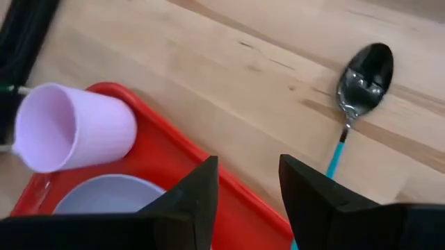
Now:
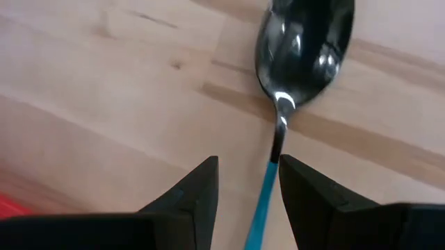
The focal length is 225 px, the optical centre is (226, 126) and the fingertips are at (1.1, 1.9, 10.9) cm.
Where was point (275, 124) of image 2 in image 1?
[344, 124]
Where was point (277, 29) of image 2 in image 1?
[351, 75]
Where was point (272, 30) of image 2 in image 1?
[348, 75]
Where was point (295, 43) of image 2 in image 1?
[360, 83]
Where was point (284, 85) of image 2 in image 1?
[352, 103]
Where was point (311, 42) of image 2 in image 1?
[368, 83]
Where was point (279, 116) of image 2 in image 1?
[346, 120]
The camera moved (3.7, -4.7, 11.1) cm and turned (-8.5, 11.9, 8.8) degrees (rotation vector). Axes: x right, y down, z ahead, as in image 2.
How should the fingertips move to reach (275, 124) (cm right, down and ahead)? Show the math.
In image 1: (344, 124)
Lens distortion: small
With the camera's turn undone = (344, 124) rotated by (8.5, -11.9, -8.8) degrees = (287, 78)
Parallax in y = 78 - 124 = -46 px
Pixels from centre = 78 - 126 = -48 px
Depth = (focal length * move down - pixels from centre * move ahead) / parallax = (225 * (-4.7) - (-48) * 11.1) / (-46) = (-1057.5 - (-532.8)) / (-46) = -524.7 / (-46) = 11.4 cm
Right of the camera = (x - centre x) * depth / focal length = (275 - 226) * 11.4 / 225 = 2.5 cm
Down from the camera = (y - centre y) * depth / focal length = (124 - 126) * 11.4 / 225 = -0.1 cm
Offset = (right, down, depth) - fingertips = (2.5, -0.1, 11.4) - (1.1, 1.9, 10.9) = (1.4, -2.0, 0.5) cm
Between the fingers? maybe
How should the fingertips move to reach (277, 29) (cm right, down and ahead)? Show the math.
In image 1: (351, 75)
Lens distortion: small
With the camera's turn undone = (351, 75) rotated by (8.5, -11.9, -8.8) degrees = (289, 30)
Parallax in x = 289 - 277 = 12 px
Pixels from centre = 289 - 226 = 63 px
Depth = (focal length * move right - pixels from centre * move ahead) / parallax = (225 * 3.7 - 63 * 11.1) / 12 = (832.5 - 699.3) / 12 = 133.2 / 12 = 11.1 cm
Right of the camera = (x - centre x) * depth / focal length = (277 - 226) * 11.1 / 225 = 2.5 cm
Down from the camera = (y - centre y) * depth / focal length = (29 - 126) * 11.1 / 225 = -4.8 cm
Offset = (right, down, depth) - fingertips = (2.5, -4.8, 11.1) - (1.1, 1.9, 10.9) = (1.4, -6.7, 0.2) cm
Between the fingers? no
